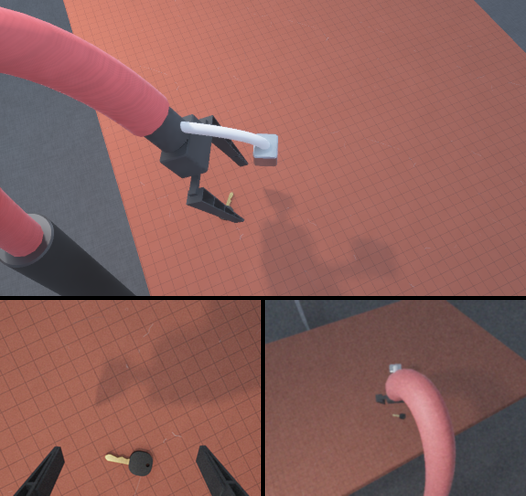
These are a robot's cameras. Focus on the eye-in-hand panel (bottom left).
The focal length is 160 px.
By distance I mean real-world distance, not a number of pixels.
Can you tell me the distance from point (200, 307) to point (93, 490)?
0.232m

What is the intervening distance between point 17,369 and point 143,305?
152 millimetres

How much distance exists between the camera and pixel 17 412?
0.541 feet

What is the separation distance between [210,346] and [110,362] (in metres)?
0.113

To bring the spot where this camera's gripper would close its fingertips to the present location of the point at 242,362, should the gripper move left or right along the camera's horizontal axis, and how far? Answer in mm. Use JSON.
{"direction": "right", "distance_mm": 126}

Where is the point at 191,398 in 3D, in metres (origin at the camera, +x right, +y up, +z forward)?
(0.067, -0.001, 0.173)

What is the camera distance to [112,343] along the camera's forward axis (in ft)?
0.561

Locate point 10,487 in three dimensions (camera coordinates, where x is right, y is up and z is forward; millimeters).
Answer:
(-125, -93, 163)

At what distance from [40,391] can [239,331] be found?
0.229 m

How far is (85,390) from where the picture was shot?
0.169m

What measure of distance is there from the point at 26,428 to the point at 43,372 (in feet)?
0.203

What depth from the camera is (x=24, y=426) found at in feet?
0.541

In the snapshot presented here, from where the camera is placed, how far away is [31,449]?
0.540 ft

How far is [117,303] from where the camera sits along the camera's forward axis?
17.2 cm

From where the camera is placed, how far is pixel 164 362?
0.173m

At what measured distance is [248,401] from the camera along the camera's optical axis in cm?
17.6

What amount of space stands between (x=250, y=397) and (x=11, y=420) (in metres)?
0.262

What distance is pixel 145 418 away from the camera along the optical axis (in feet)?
0.559

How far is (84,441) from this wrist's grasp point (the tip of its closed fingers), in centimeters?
7.5

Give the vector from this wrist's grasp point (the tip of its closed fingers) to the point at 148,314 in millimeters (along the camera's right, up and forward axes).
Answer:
(20, 132, 63)

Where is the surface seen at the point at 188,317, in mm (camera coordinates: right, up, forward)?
(65, 90, 175)
